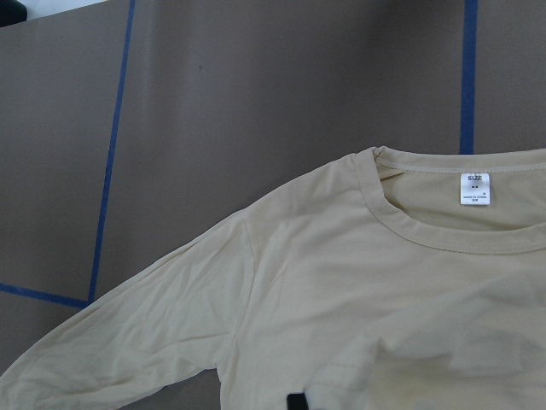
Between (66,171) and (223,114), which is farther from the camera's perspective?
(66,171)

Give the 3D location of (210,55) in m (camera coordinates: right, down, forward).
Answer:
(-0.073, -0.170, 0.451)

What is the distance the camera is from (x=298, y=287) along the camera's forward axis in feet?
1.193

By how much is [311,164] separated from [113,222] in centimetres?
25.6

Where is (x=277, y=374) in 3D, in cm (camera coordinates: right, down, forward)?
(0.3, 15.5, 35.9)

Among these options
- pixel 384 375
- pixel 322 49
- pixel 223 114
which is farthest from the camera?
pixel 223 114

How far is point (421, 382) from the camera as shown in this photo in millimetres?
306

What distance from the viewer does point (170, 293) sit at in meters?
0.422

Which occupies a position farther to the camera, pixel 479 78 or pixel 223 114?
pixel 223 114

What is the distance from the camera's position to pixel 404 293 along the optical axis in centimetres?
32.3

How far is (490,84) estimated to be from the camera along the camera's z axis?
0.323 meters

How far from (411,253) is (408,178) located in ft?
0.207

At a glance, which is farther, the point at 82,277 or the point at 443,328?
the point at 82,277

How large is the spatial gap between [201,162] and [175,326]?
176 millimetres

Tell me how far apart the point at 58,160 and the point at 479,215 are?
508mm

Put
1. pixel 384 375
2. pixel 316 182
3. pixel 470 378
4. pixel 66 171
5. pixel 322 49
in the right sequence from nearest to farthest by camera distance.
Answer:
pixel 470 378
pixel 384 375
pixel 316 182
pixel 322 49
pixel 66 171

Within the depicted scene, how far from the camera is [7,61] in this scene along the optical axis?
61.7 cm

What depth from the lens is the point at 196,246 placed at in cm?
41.1

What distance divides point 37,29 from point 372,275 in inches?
23.96

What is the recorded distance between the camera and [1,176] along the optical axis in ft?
1.898

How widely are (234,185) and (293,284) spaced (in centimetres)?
12.1

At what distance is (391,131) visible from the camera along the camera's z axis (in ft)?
1.154

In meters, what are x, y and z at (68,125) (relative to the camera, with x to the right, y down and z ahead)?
(-0.278, -0.105, 0.533)
